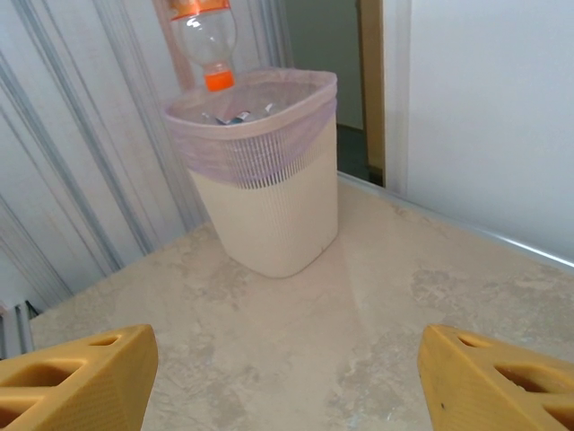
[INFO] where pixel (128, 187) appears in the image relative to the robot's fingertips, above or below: above
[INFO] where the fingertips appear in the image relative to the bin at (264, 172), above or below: below
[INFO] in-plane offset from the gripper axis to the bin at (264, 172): 35 millimeters left, then 103 millimeters down
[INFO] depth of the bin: 506 millimeters
